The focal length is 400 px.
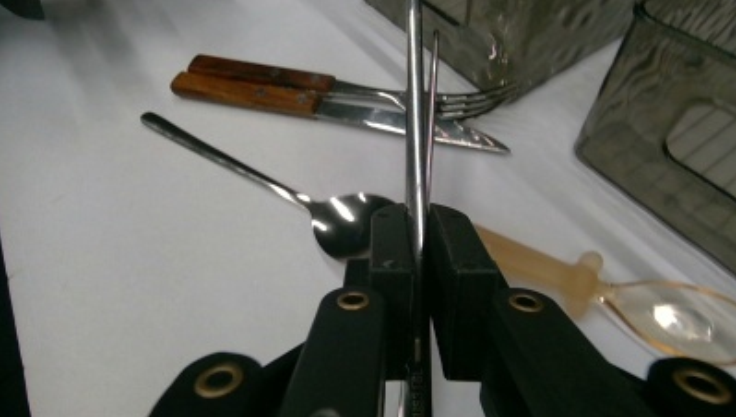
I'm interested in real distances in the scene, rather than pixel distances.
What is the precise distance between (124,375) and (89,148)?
0.474ft

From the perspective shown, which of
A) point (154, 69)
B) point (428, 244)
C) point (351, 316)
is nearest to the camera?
point (351, 316)

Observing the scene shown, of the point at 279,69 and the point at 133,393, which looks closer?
the point at 133,393

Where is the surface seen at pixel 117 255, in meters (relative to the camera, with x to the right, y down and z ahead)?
(-0.122, 0.023, 0.197)

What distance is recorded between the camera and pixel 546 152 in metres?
0.202

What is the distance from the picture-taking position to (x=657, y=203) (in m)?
0.171

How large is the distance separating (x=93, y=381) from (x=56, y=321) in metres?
0.038

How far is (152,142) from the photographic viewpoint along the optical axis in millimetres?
237

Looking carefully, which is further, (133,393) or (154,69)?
(154,69)

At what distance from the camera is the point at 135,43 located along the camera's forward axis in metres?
0.295

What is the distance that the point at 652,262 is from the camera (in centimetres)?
16.6

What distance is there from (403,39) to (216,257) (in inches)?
7.04

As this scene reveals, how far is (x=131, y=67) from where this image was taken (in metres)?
0.280

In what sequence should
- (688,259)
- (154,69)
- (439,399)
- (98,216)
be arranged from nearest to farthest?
1. (439,399)
2. (688,259)
3. (98,216)
4. (154,69)

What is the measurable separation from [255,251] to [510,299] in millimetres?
143

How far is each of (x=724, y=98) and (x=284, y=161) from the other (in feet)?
0.608

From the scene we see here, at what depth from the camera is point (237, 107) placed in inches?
9.63

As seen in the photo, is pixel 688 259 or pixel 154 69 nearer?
pixel 688 259

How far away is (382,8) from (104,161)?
0.659ft

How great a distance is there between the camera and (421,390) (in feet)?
0.260

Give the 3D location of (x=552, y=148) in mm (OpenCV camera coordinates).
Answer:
(95, -31, 203)

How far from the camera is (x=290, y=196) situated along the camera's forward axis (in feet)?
0.668

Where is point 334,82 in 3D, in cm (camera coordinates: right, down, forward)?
(-1.9, -7.4, 23.5)
